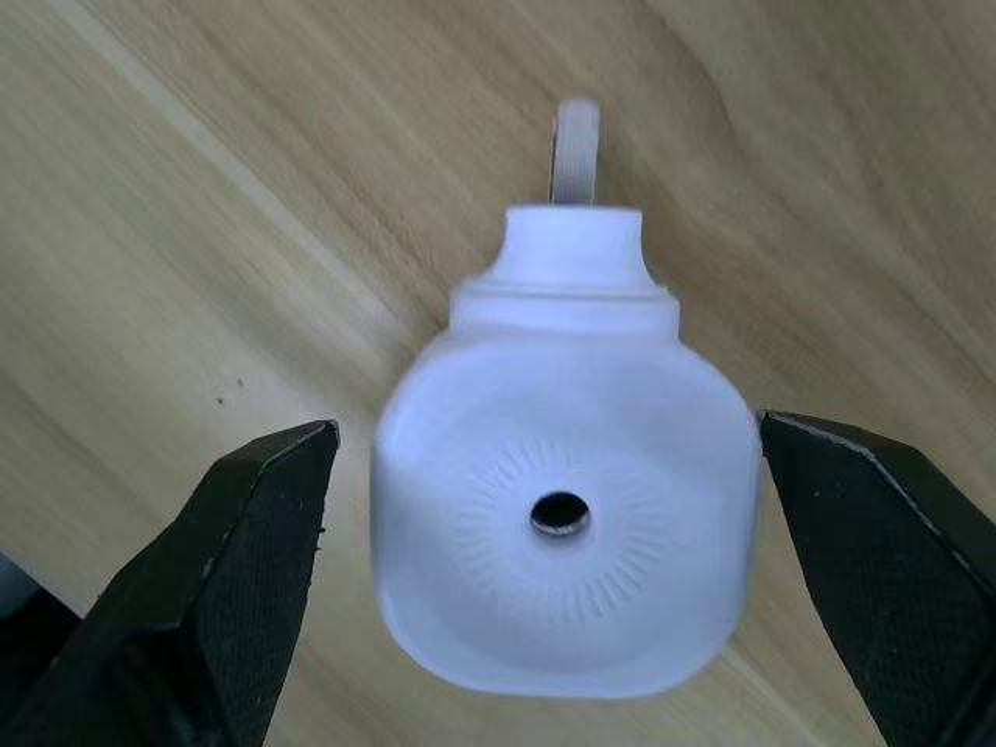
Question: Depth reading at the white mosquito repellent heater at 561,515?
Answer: 3 inches.

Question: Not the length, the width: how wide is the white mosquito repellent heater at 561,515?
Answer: 2 inches.

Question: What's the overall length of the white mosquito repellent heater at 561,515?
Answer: 4 inches.

